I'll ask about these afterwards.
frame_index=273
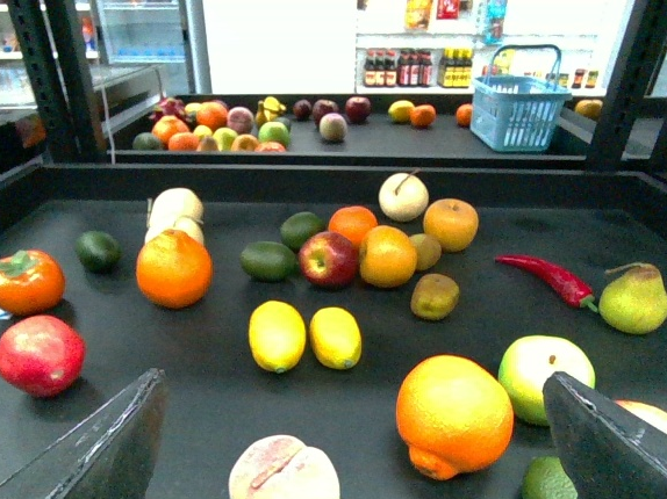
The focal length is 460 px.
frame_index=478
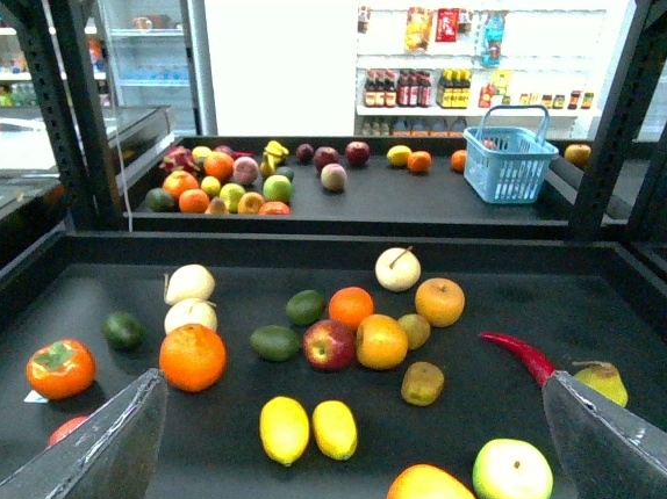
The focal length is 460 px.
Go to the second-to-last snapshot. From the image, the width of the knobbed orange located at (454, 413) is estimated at 97 mm.
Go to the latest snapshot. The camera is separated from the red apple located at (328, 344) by 697 mm.
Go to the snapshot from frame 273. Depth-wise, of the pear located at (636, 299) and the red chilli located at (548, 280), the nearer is the pear.
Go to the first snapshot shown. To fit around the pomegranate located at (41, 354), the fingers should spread 85 mm.
